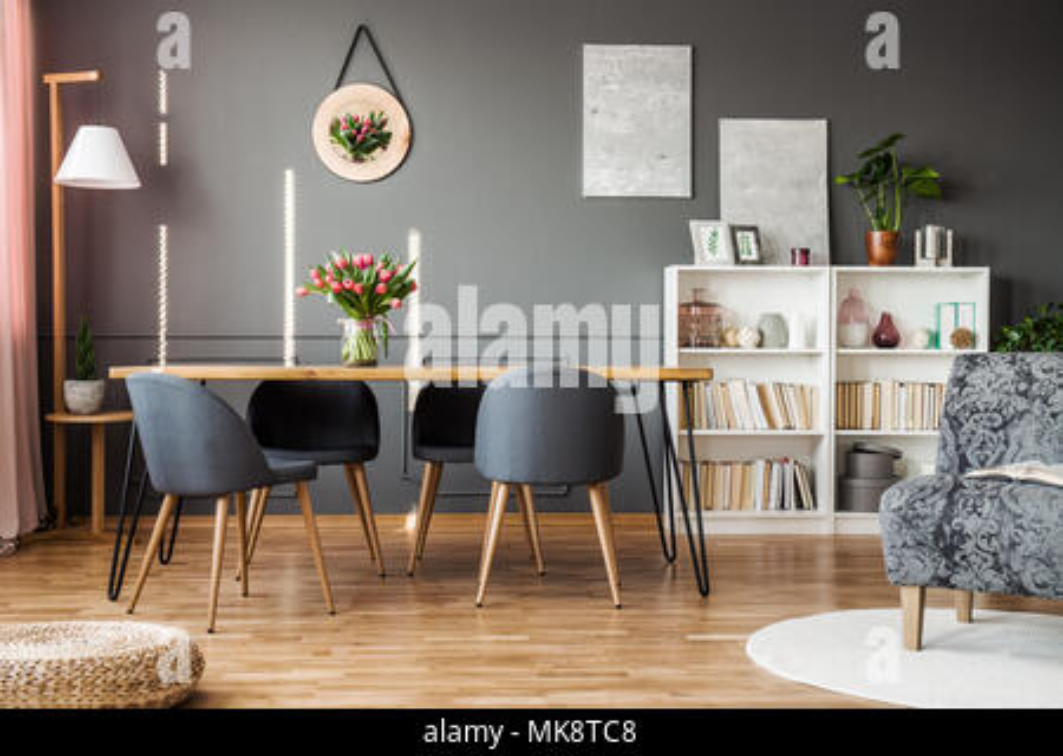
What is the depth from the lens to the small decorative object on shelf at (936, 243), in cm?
494.1
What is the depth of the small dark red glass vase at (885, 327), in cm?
489.8
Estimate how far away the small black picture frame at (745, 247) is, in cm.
492.8
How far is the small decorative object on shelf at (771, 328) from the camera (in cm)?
490.2
